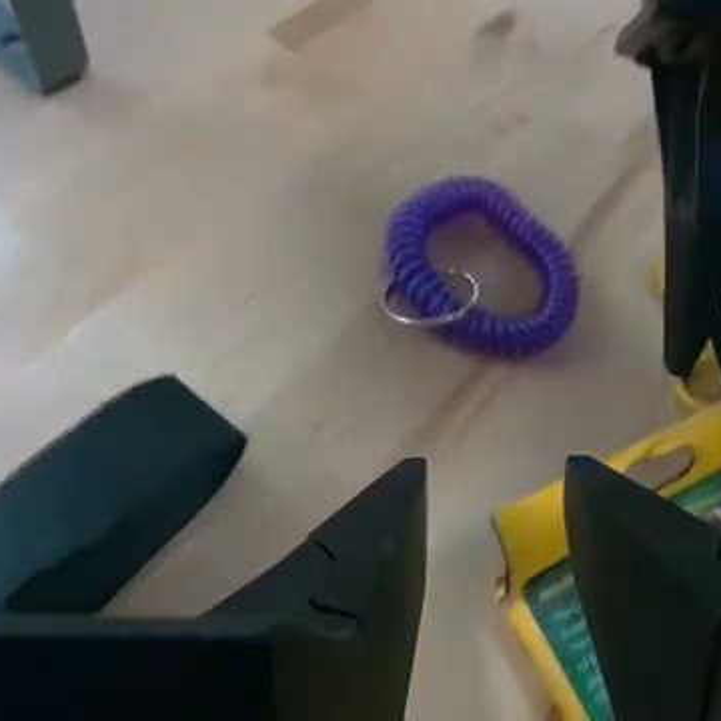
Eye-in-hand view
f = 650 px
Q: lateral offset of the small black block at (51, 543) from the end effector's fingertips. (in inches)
2.9 inches to the left, roughly.
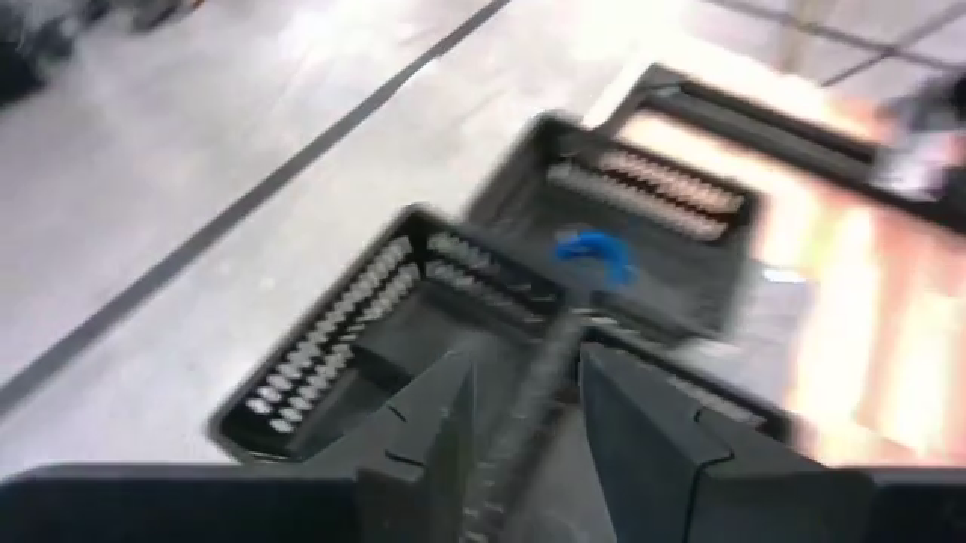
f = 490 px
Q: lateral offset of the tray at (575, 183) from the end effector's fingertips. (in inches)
2.1 inches to the right, roughly.
